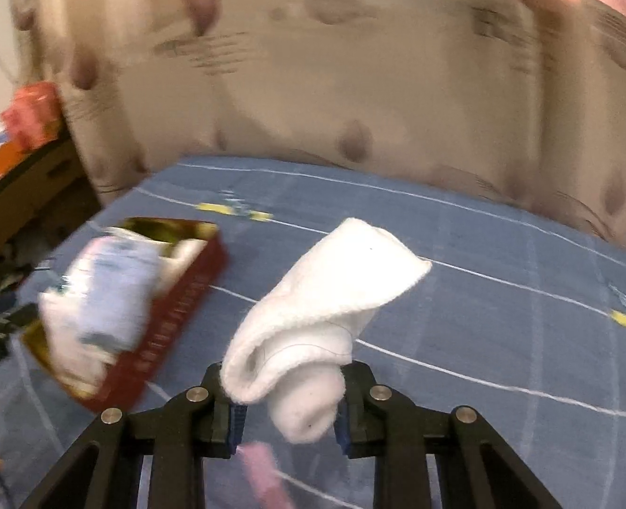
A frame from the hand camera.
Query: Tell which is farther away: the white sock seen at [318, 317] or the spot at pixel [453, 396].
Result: The spot at pixel [453, 396]
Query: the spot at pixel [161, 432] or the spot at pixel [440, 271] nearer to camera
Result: The spot at pixel [161, 432]
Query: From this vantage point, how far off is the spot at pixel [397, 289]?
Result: Approx. 9.3 cm
